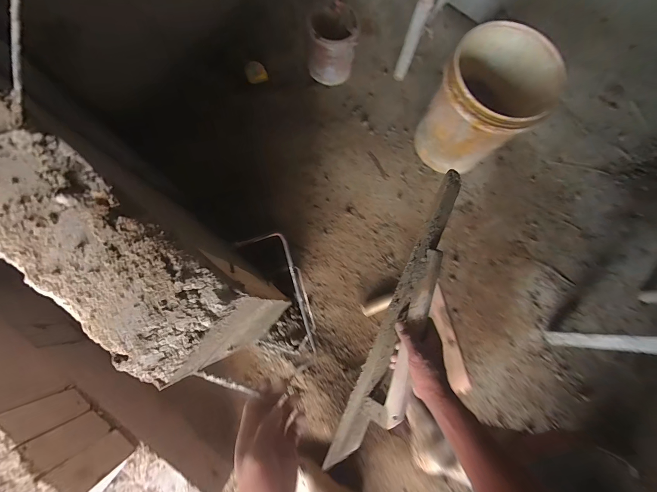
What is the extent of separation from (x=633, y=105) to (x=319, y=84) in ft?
4.52

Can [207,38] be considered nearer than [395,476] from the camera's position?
No

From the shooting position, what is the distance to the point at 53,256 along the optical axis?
0.31 metres

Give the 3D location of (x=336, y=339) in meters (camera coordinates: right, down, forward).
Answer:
(0.027, 0.303, 0.949)

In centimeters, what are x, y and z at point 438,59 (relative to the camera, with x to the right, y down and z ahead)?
(45.6, -77.4, 121.2)

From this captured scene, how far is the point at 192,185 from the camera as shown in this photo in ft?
3.09

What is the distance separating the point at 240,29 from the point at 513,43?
930 mm

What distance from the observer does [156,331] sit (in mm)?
307

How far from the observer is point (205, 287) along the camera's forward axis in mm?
314

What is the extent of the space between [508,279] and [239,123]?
1.13m

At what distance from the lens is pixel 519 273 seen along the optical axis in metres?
1.03

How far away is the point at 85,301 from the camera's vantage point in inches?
12.04

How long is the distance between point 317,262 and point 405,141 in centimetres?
58.0

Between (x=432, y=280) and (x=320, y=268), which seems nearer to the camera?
(x=432, y=280)

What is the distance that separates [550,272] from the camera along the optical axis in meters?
1.03

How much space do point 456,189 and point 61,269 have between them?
566mm

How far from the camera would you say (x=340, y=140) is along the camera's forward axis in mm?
1095

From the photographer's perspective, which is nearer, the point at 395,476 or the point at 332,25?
the point at 395,476

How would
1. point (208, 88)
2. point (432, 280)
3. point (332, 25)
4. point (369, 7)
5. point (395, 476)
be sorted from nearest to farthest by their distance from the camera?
point (432, 280) → point (395, 476) → point (332, 25) → point (208, 88) → point (369, 7)

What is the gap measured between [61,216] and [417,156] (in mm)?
1054

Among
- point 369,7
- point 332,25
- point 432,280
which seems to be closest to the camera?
point 432,280

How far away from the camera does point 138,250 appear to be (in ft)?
1.04

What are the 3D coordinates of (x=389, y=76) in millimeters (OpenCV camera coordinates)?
(246, -681, 1174)
